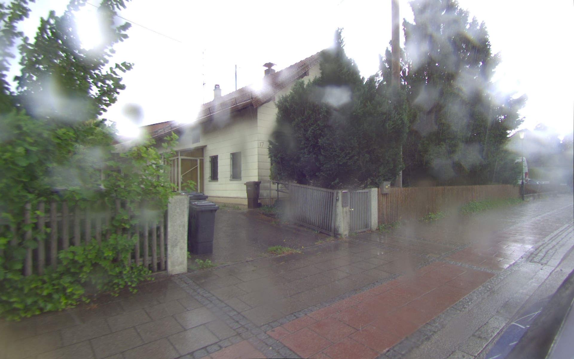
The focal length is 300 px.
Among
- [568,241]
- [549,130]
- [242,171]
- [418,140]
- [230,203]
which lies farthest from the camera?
[549,130]

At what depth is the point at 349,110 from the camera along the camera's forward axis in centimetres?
720

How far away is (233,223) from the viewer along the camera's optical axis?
8091mm

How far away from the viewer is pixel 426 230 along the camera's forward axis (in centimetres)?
958

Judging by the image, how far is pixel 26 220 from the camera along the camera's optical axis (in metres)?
3.17

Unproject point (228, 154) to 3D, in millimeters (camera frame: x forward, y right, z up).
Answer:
(13015, -2415, 904)

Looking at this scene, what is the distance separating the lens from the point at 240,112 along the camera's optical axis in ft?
40.4

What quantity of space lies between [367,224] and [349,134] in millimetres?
2256

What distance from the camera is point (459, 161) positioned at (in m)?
12.6

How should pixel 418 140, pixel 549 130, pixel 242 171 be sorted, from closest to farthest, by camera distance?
pixel 242 171 → pixel 418 140 → pixel 549 130

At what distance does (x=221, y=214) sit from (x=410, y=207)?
5.75m

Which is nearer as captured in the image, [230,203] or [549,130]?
[230,203]

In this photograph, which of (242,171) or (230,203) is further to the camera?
(242,171)

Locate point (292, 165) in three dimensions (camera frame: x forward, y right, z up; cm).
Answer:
(874, 29, 30)

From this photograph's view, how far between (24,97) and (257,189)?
7509 mm

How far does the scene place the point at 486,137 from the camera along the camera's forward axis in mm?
12452

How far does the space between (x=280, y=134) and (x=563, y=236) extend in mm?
7210

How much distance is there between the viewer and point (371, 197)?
25.1 ft

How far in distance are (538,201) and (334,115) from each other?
1610cm

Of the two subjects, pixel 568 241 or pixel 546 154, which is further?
pixel 546 154

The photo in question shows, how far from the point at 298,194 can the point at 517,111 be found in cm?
1020

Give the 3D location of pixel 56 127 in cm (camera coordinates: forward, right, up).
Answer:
(366, -280, 57)

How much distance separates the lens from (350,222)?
7321 mm
